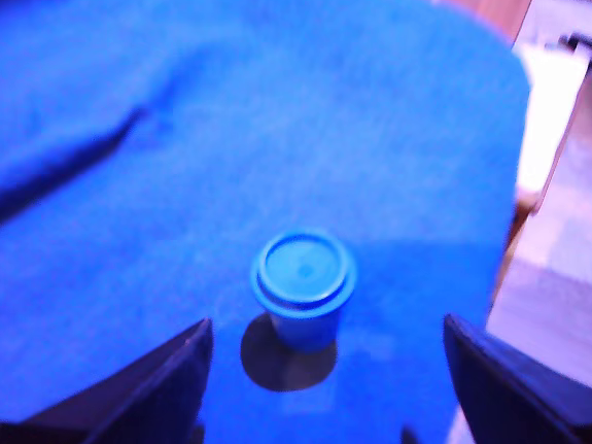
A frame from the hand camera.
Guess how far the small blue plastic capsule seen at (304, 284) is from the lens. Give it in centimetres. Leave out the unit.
15.1
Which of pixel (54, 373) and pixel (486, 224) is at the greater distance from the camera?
pixel (486, 224)
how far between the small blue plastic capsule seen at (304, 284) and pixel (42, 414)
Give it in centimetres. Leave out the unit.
8.4
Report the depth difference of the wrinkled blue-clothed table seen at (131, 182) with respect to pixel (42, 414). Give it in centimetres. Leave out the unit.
14.9
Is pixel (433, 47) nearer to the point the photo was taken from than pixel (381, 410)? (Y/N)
N
